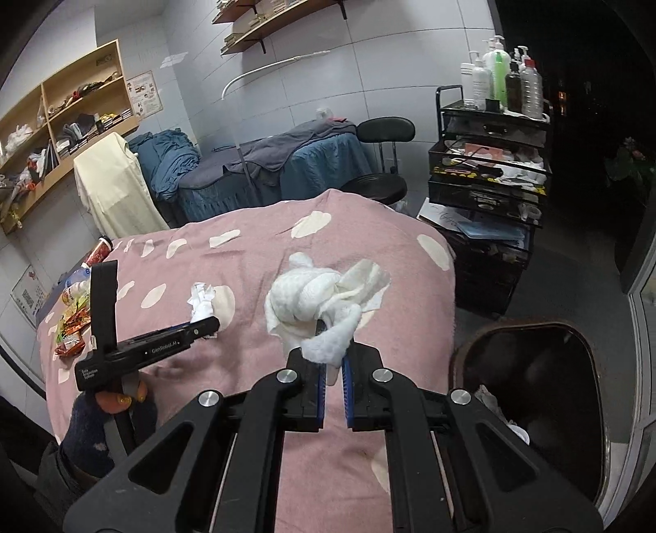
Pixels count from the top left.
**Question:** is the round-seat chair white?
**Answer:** no, it's black

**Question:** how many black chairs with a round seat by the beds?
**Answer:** just one

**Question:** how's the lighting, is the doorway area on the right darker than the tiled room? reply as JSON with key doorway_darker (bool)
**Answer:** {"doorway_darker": true}

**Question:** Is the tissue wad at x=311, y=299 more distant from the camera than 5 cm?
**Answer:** Yes

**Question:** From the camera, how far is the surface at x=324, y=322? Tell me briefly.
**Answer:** Estimated at 11.8 cm.

